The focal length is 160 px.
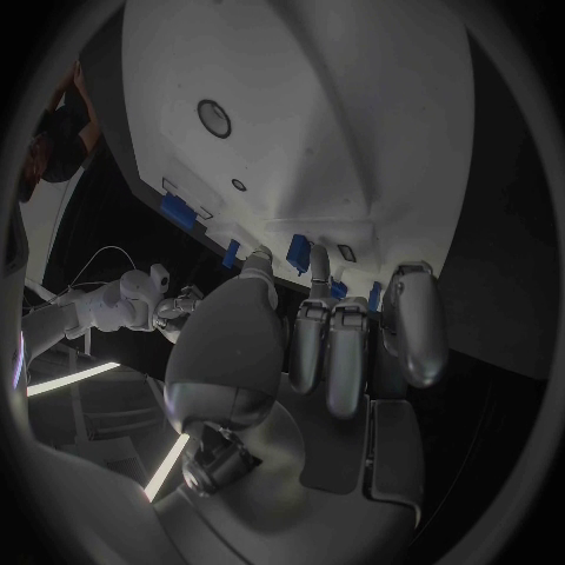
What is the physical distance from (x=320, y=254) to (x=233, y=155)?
0.293ft

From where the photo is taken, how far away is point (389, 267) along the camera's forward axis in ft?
0.420

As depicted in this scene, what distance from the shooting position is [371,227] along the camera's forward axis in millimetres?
95

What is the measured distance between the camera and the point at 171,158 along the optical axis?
0.128m

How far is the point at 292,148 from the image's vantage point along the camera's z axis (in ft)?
0.219

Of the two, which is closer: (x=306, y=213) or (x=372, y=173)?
(x=372, y=173)

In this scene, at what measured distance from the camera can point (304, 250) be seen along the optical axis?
0.144 m

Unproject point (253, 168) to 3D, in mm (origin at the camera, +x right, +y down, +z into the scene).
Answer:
(-20, -59, 91)

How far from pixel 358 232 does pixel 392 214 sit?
26 millimetres

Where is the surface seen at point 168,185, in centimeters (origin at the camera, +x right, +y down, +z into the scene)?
(-12.5, -8.5, 13.2)

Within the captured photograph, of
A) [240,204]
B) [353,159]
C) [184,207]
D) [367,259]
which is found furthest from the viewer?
[184,207]

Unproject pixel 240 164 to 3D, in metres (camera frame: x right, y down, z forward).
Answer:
(-0.029, -0.063, 0.091)

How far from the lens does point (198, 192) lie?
148 millimetres

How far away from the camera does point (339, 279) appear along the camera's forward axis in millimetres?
176

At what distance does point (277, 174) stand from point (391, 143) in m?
0.064

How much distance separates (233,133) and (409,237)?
11.8 centimetres

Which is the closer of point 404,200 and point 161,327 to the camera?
point 404,200

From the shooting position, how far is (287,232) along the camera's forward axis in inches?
5.93

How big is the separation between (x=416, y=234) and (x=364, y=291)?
0.141 metres

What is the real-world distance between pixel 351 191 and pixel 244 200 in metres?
0.095

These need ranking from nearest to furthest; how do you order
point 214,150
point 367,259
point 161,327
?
point 214,150 < point 367,259 < point 161,327

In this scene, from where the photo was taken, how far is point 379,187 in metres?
0.070
